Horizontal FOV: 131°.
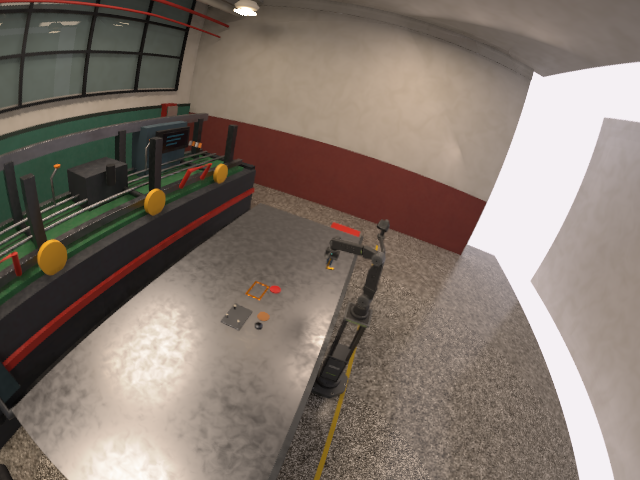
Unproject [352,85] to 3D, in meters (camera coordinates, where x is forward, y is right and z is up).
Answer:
(4.728, 0.618, 2.936)

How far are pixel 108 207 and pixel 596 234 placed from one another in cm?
743.5

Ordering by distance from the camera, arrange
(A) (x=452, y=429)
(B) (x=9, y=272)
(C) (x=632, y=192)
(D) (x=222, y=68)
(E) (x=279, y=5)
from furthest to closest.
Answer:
(D) (x=222, y=68), (E) (x=279, y=5), (C) (x=632, y=192), (A) (x=452, y=429), (B) (x=9, y=272)

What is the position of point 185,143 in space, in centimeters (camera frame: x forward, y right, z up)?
(326.2, -178.6, 128.1)

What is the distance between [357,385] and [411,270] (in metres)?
2.551

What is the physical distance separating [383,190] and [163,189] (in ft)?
13.433

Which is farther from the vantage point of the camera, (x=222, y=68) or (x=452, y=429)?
(x=222, y=68)

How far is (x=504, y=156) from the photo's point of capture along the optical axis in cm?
444.7

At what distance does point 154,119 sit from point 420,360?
4274 mm

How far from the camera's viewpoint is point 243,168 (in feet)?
13.819

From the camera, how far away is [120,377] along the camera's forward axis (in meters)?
1.092

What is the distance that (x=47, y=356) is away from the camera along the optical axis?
4.277 ft

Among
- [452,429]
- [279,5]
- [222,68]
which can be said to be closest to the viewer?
[452,429]

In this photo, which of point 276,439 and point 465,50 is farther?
point 465,50

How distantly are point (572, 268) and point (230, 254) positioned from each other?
6058 millimetres

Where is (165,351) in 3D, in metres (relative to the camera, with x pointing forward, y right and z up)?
(1.344, -0.885, -0.639)

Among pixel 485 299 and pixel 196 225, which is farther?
pixel 485 299

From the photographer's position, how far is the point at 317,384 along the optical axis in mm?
2234

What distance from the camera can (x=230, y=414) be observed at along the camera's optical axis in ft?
3.789

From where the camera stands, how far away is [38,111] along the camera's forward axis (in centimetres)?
228.2

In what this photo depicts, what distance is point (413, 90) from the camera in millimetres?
4467

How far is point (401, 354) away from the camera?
281.0 cm

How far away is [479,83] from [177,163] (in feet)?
17.442
